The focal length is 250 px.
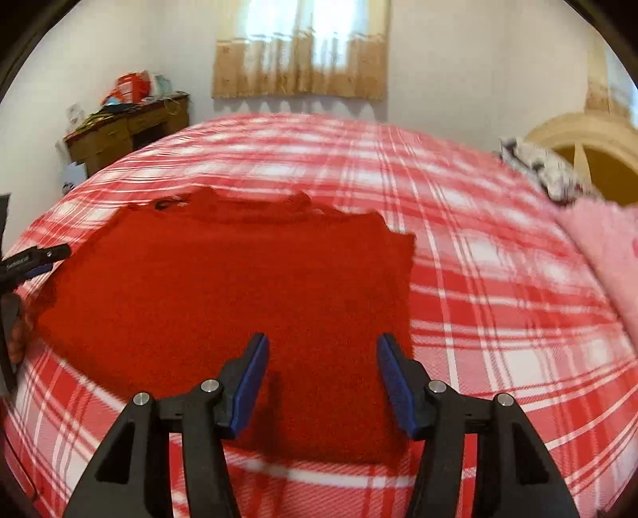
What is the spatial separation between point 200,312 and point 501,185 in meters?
0.72

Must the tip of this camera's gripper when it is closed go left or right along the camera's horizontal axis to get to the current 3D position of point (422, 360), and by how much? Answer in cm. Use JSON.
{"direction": "right", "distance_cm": 7.4}

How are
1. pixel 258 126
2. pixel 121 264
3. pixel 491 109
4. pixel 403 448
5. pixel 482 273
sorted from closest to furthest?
1. pixel 403 448
2. pixel 121 264
3. pixel 482 273
4. pixel 258 126
5. pixel 491 109

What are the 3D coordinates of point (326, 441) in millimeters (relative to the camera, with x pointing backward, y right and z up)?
(-113, 3, -92)

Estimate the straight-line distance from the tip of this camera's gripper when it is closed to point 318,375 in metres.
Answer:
0.03

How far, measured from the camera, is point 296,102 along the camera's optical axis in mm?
1665

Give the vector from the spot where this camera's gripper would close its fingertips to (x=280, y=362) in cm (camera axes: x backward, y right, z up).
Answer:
(-1.4, -2.6, -1.8)

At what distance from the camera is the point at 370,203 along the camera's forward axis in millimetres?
323

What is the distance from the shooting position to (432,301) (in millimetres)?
208

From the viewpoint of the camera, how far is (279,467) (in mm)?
102

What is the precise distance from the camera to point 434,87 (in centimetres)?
134.3

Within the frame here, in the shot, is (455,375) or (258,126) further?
(258,126)

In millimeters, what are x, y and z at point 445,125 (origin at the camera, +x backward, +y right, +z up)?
(-1532, 996, 1197)

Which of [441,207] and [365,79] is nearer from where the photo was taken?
[441,207]

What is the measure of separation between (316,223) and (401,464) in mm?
230

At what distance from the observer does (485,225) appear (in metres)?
0.32

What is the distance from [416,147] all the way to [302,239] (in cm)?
64.4

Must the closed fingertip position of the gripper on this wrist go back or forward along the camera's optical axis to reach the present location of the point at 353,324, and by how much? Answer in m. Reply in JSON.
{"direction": "forward", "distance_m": 0.035}

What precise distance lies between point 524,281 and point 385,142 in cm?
60.6

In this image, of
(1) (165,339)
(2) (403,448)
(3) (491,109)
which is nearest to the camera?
(2) (403,448)

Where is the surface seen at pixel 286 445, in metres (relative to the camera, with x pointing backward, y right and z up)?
(-0.110, -0.019, -0.094)

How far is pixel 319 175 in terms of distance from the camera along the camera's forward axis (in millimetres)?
392

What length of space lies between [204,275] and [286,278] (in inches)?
2.83

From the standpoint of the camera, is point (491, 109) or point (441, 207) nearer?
point (441, 207)

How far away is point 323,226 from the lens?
0.830 ft

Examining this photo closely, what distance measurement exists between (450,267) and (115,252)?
378mm

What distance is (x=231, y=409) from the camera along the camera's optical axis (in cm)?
6.5
